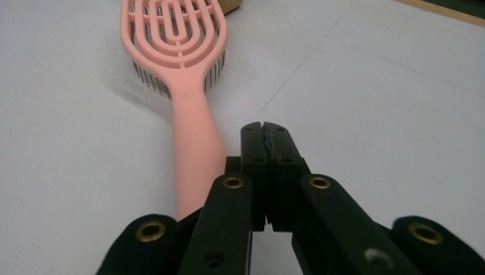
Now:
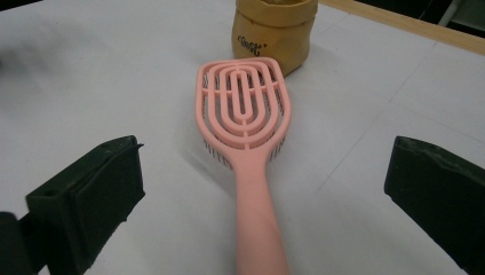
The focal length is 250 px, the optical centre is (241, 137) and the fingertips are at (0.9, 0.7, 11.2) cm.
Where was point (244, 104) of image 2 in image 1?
[177, 27]
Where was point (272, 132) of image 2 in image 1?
[209, 51]
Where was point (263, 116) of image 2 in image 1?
[198, 37]
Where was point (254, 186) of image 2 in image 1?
[191, 98]
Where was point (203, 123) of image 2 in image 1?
[131, 45]
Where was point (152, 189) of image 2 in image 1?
[76, 122]
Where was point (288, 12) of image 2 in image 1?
out of view
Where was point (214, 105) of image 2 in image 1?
[143, 29]
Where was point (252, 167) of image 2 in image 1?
[188, 84]
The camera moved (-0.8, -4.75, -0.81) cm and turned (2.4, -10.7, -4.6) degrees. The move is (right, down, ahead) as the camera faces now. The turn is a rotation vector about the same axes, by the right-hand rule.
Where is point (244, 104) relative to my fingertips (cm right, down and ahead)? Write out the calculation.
Same point in image 1: (177, 27)
Lens distortion: small
Corrected for the turn = (177, 27) rotated by (-2.4, 10.7, 4.6) degrees = (234, 39)
Shift in y = 39 - 104 = -65 px
Pixels from centre = 39 - 137 = -98 px
Depth = (focal length * move down - pixels from centre * move ahead) / shift = (250 * (-4.75) - (-98) * (-0.81)) / (-65) = (-1187.5 - 79.38) / (-65) = -1266.88 / (-65) = 19.5 cm
Right of the camera = (x - centre x) * depth / focal length = (244 - 241) * 19.5 / 250 = 0.2 cm
Down from the camera = (y - centre y) * depth / focal length = (104 - 137) * 19.5 / 250 = -2.6 cm
From the fingertips = (right, down, depth) - fingertips = (0.2, -2.6, 19.5) - (0.9, 0.7, 11.2) = (-0.7, -3.3, 8.3) cm
Between the fingers? no
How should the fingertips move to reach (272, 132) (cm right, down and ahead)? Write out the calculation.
Same point in image 1: (209, 51)
Lens distortion: small
Corrected for the turn = (209, 51) rotated by (-2.4, 10.7, 4.6) degrees = (262, 62)
Shift in y = 62 - 132 = -70 px
Pixels from centre = 62 - 137 = -75 px
Depth = (focal length * move down - pixels from centre * move ahead) / shift = (250 * (-4.75) - (-75) * (-0.81)) / (-70) = (-1187.5 - 60.75) / (-70) = -1248.25 / (-70) = 17.8 cm
Right of the camera = (x - centre x) * depth / focal length = (272 - 241) * 17.8 / 250 = 2.2 cm
Down from the camera = (y - centre y) * depth / focal length = (132 - 137) * 17.8 / 250 = -0.4 cm
From the fingertips = (right, down, depth) - fingertips = (2.2, -0.4, 17.8) - (0.9, 0.7, 11.2) = (1.3, -1.1, 6.6) cm
Between the fingers? no
